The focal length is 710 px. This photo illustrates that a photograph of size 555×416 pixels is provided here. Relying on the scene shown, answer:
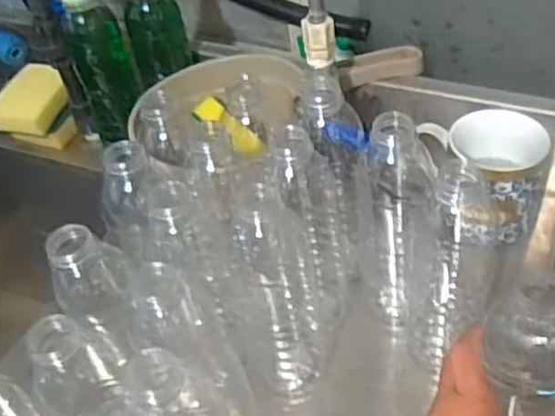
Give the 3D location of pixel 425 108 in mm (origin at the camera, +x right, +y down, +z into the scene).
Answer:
(147, -98, 698)

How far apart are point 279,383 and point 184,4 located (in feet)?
1.740

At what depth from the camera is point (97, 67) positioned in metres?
0.738

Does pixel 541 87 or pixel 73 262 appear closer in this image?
pixel 73 262

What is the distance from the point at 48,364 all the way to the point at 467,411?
0.816ft

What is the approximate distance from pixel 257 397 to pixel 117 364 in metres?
0.122

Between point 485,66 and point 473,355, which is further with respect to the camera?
point 485,66

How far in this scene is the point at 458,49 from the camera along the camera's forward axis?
745mm

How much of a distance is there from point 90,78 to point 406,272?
1.273 feet

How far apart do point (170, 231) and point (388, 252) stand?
0.184 m

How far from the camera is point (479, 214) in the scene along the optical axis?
0.661 metres

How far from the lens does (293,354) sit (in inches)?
23.83

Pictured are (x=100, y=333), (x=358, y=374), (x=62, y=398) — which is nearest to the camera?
(x=62, y=398)

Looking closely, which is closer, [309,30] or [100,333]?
[100,333]

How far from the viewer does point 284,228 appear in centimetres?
56.8

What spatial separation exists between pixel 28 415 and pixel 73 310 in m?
0.075

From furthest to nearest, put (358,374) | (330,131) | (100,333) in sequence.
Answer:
(358,374), (330,131), (100,333)

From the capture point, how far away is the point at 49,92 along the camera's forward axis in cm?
82.1

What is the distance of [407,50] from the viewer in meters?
0.714

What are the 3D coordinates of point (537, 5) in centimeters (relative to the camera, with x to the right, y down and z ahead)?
(25.3, -19.7, 68.3)

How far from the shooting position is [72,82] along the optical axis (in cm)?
78.1

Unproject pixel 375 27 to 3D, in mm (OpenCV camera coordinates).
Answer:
(106, -197, 772)

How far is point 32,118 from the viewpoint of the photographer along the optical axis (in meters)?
0.812
